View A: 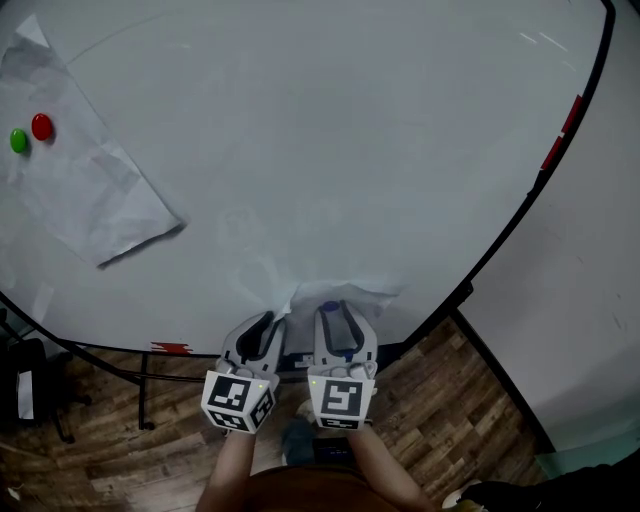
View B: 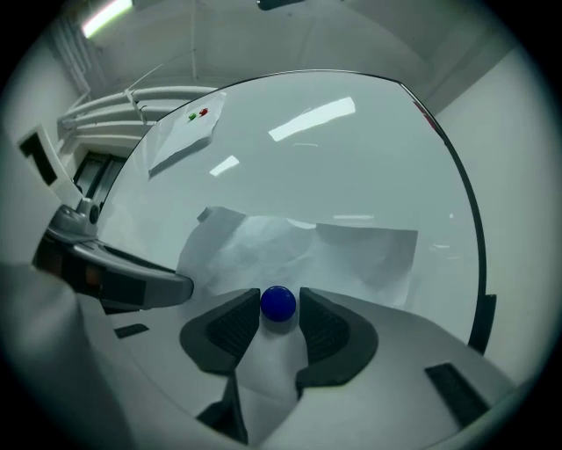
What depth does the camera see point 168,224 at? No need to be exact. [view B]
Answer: About 16 cm from the camera.
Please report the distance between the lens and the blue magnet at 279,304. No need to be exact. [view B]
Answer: I'd estimate 9 cm.
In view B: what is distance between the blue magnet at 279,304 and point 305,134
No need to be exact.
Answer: Around 20 cm, point to point.
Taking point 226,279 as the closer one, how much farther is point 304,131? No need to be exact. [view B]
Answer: 5 cm farther.
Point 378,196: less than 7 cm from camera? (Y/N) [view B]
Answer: N
